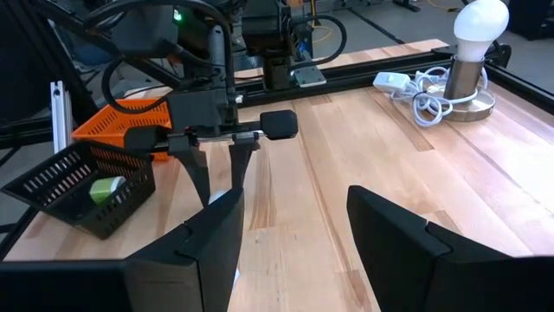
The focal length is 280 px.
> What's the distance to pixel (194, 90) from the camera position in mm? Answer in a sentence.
Looking through the camera, pixel (194, 90) is about 257 mm away.
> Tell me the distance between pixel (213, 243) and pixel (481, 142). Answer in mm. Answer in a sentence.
The distance from pixel (213, 243) to pixel (481, 142) is 417 mm.
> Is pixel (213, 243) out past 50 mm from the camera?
yes
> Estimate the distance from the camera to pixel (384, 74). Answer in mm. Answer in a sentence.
The distance between the lens and pixel (384, 74) is 479 mm.
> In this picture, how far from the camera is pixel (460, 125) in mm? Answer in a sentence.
The distance between the camera and pixel (460, 125) comes out to 403 mm.
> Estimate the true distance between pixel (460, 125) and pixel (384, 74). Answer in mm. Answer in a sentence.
The distance of pixel (460, 125) from pixel (384, 74) is about 145 mm.
